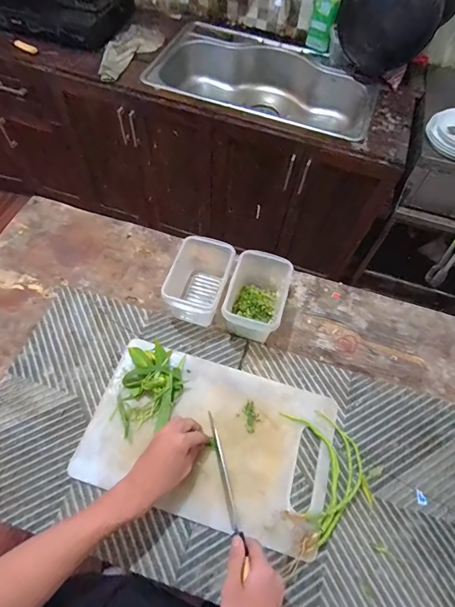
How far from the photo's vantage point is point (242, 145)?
1379mm

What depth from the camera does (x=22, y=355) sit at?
0.657 meters

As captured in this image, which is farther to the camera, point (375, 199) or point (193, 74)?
point (193, 74)

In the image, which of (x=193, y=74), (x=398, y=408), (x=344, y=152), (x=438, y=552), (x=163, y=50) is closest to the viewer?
(x=438, y=552)

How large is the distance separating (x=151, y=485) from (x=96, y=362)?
0.266 metres

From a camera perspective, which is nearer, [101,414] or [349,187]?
[101,414]

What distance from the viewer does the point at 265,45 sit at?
1.526m

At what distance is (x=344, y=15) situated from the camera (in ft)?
4.191

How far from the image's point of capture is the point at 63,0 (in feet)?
4.878

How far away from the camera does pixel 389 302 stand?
0.764m

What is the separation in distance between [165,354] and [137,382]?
71 millimetres

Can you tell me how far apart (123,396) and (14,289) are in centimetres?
34.2

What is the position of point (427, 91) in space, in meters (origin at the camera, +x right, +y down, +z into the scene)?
(0.747, -0.792, 1.344)

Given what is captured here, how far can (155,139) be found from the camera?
143.3 centimetres

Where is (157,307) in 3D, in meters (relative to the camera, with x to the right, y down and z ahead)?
(-0.144, 0.009, 0.734)

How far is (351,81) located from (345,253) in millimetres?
671

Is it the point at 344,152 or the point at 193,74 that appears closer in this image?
the point at 344,152

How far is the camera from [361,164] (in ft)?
4.005

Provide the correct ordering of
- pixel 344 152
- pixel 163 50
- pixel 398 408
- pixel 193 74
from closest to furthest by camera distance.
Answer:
pixel 398 408 → pixel 344 152 → pixel 163 50 → pixel 193 74

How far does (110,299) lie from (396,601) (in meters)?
0.686

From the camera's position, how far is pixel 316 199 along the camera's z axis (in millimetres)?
1405

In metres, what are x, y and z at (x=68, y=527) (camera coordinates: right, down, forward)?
(-0.191, 0.270, 0.429)

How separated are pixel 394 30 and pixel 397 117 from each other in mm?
279
